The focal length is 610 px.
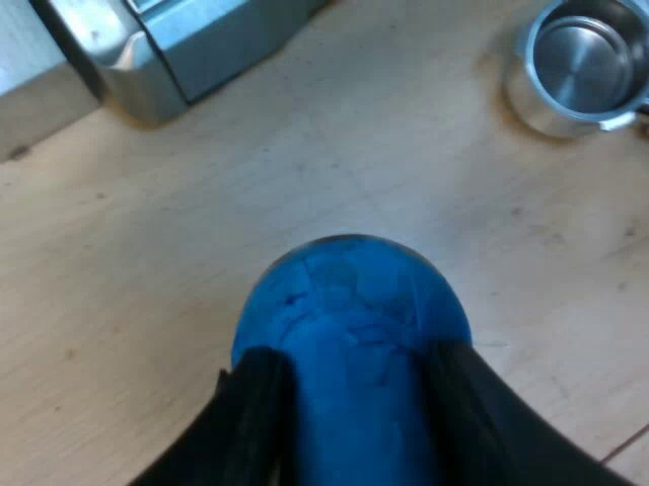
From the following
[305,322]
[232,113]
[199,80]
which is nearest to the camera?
[305,322]

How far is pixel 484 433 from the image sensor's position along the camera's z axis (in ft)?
0.27

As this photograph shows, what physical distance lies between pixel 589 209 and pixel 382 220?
0.336 feet

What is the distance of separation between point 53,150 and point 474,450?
250 millimetres

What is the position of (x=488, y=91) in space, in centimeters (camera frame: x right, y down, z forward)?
(7.6, -8.2, 30.2)

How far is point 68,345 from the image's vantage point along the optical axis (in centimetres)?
26.7

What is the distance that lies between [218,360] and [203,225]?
0.06 meters

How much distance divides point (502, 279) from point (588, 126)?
7.8 centimetres

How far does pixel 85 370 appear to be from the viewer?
26.7 centimetres

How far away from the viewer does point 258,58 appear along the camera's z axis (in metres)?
0.27

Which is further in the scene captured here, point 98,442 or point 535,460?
point 98,442

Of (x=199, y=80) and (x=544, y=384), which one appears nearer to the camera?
(x=199, y=80)

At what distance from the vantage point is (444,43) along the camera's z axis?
11.88 inches

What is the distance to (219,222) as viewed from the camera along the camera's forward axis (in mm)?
281

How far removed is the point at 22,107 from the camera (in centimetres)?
24.2

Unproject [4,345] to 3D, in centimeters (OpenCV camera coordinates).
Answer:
(-14.0, 3.7, 26.5)

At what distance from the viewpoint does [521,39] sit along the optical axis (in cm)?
26.9

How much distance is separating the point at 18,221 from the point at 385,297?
22.0 centimetres

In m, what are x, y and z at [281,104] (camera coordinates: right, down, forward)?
(-0.024, -0.072, 0.290)

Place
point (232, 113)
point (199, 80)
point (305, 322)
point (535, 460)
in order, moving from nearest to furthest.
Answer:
point (535, 460), point (305, 322), point (199, 80), point (232, 113)

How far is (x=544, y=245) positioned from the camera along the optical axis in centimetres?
29.7

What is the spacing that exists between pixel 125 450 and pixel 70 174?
0.12 metres

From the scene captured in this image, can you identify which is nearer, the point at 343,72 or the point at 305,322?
the point at 305,322
